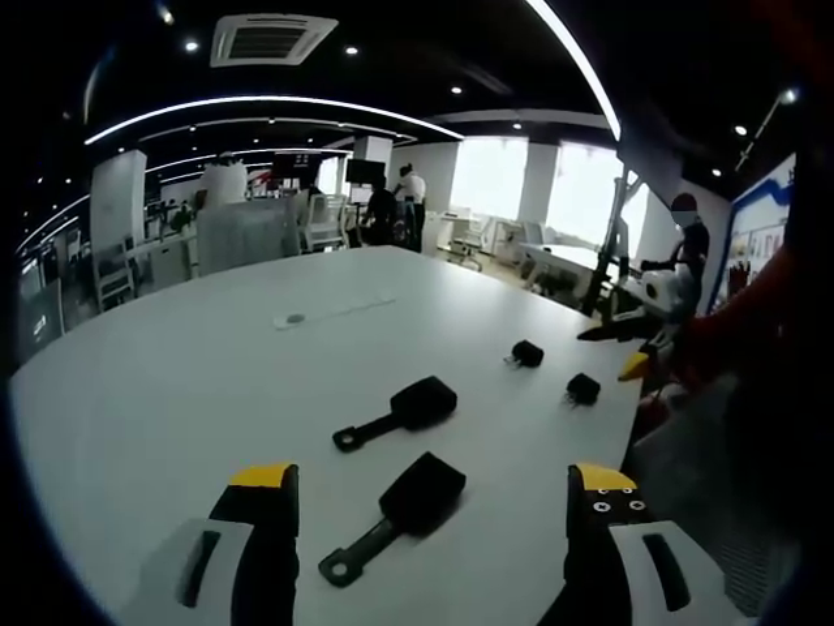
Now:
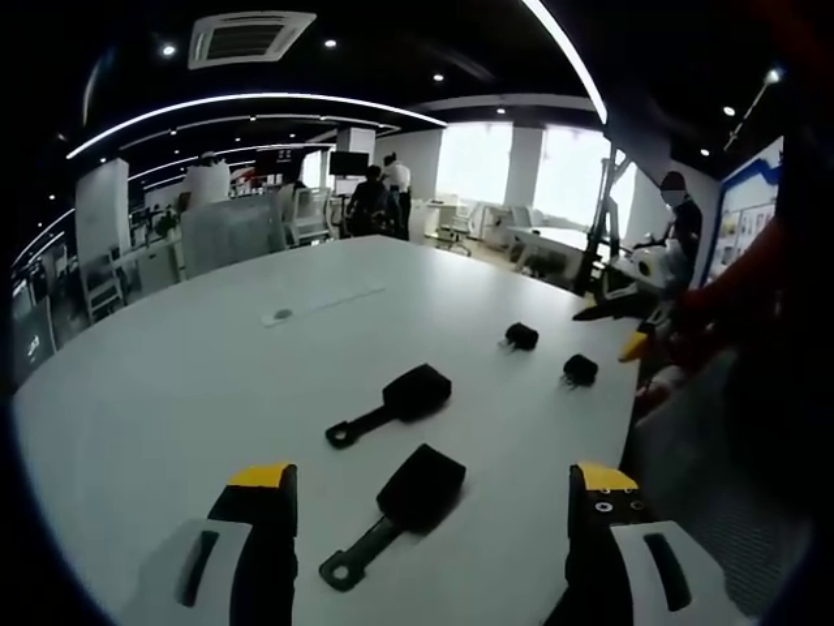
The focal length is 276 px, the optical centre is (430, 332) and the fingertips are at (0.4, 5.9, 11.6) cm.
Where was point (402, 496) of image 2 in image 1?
[403, 500]
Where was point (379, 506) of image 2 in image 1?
[381, 508]
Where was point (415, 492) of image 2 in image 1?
[417, 497]
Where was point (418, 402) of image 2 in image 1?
[424, 412]
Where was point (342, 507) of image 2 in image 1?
[344, 509]
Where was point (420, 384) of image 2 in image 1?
[426, 395]
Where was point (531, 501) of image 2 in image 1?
[528, 511]
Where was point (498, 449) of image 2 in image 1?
[500, 461]
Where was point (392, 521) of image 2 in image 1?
[393, 523]
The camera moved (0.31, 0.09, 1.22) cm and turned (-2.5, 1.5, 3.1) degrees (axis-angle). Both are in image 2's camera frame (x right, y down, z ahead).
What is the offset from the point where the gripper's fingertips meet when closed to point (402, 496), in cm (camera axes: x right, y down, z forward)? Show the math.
In image 1: (403, 500)
Lens distortion: too large to triangulate
Estimated depth ≈ 20.1 cm
Right of the camera ≈ -2.4 cm
Down from the camera ≈ 13.7 cm
Offset = (right, down, depth) - fingertips = (-2.4, 13.7, 20.1) - (0.4, 5.9, 11.6) = (-2.8, 7.8, 8.5) cm
Is that point where the fingertips would close? no
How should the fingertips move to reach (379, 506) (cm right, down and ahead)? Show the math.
In image 1: (381, 508)
Lens distortion: too large to triangulate
Estimated depth ≈ 19.9 cm
Right of the camera ≈ -4.3 cm
Down from the camera ≈ 14.9 cm
Offset = (right, down, depth) - fingertips = (-4.3, 14.9, 19.9) - (0.4, 5.9, 11.6) = (-4.7, 9.0, 8.3) cm
Is that point where the fingertips would close? no
